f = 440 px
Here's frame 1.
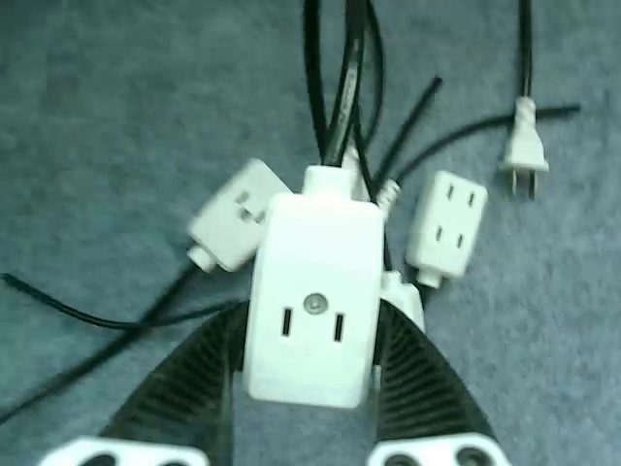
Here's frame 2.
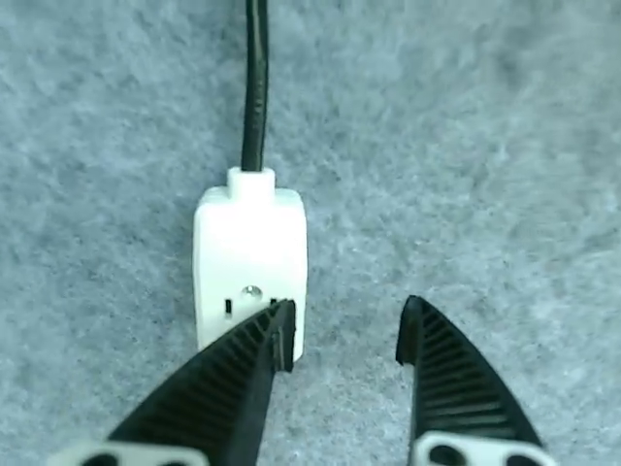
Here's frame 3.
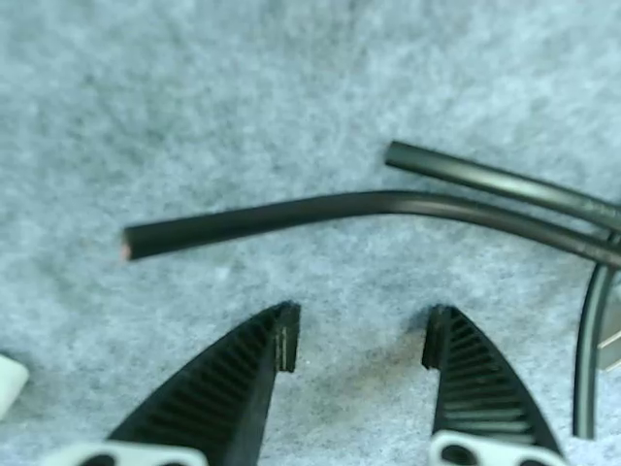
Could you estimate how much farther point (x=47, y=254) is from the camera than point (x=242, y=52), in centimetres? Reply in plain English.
Looks like 3.0 cm.
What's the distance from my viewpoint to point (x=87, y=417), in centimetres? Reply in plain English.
Approximately 20.2 cm.
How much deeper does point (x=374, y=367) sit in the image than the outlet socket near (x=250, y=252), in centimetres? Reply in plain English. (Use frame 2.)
3.3 cm farther.
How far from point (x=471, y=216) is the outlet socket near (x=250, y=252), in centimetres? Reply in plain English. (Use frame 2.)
The distance is about 6.3 cm.
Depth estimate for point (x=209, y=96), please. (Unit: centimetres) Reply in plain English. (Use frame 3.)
Roughly 13.4 cm.
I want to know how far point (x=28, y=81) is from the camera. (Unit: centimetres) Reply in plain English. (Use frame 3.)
Point (x=28, y=81) sits about 12.9 cm away.
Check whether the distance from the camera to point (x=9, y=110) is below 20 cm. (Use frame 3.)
yes
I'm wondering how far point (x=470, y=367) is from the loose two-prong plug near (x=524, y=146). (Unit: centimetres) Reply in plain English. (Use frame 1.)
Straight line: 11.8 cm.
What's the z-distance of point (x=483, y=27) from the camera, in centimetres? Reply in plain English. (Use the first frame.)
24.3 cm or so.
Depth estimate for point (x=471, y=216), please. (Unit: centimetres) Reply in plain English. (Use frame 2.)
Approximately 12.5 cm.
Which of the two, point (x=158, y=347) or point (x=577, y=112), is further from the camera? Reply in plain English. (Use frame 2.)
That's point (x=158, y=347).
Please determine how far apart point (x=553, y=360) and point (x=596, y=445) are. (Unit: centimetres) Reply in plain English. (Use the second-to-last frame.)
Just about 4.7 cm.
